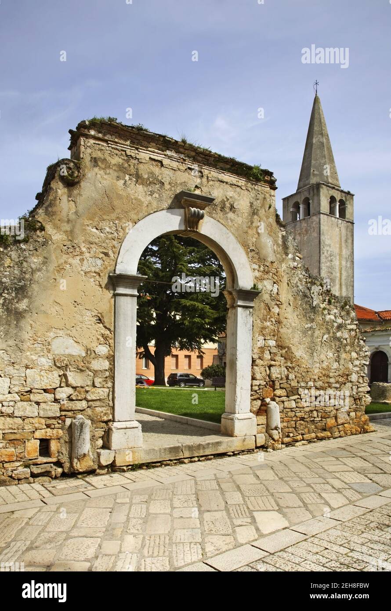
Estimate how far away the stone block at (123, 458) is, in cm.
579.7
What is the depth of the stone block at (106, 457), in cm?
571.1
